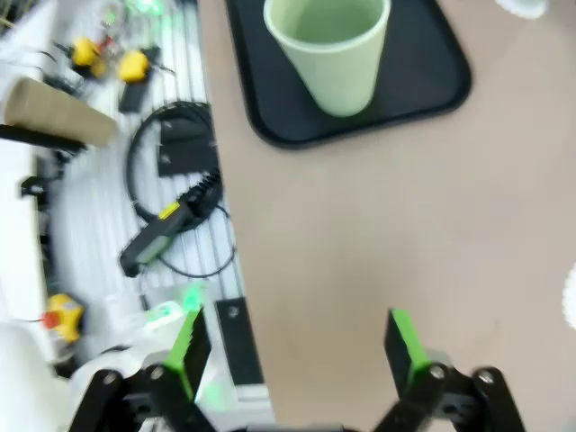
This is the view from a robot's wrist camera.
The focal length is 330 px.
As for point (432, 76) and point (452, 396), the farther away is point (432, 76).
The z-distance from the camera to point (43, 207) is 24.6 inches.
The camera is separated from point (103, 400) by 2.9 inches.
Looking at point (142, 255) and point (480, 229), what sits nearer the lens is point (480, 229).
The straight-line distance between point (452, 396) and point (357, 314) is 10.2 inches.
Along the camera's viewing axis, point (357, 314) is 13.3 inches out.
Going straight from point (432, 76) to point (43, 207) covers 32.3 inches.
